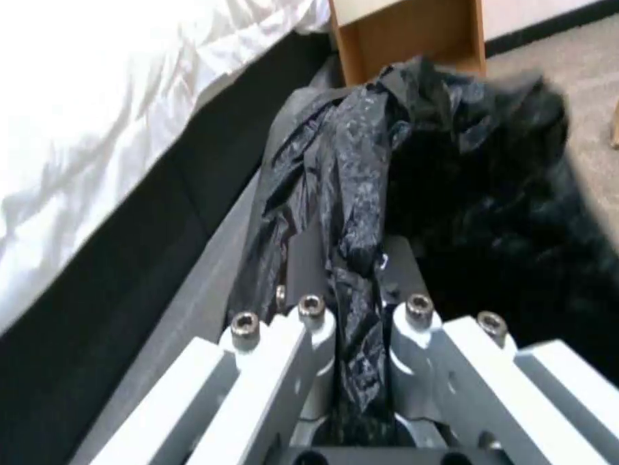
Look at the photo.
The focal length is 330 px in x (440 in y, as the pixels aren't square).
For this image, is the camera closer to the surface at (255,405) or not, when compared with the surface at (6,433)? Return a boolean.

True

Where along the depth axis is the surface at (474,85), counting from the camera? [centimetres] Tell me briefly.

About 16.6 cm from the camera.

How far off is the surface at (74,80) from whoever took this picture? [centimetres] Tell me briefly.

I'd say 29.3 cm.

